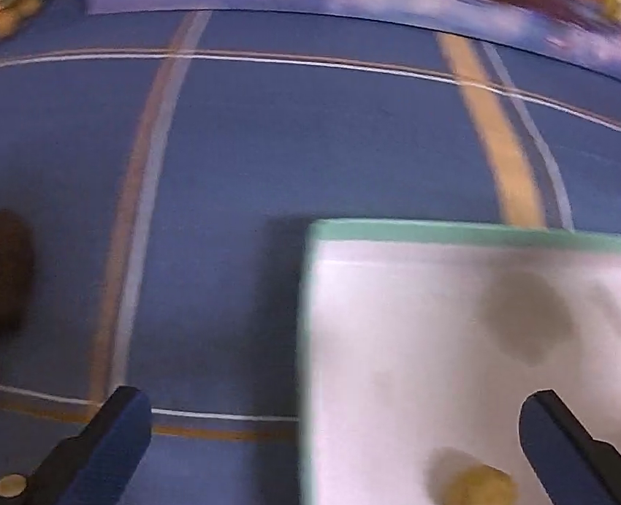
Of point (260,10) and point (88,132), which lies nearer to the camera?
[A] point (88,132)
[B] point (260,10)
[A] point (88,132)
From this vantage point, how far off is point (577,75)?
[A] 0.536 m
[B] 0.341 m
[B] 0.341 m
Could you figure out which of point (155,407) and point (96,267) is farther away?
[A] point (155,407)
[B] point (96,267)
[B] point (96,267)
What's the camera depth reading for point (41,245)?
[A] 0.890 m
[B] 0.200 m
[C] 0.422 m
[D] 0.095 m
[B] 0.200 m
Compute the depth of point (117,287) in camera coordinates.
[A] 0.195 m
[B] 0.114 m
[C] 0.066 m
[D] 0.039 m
[A] 0.195 m
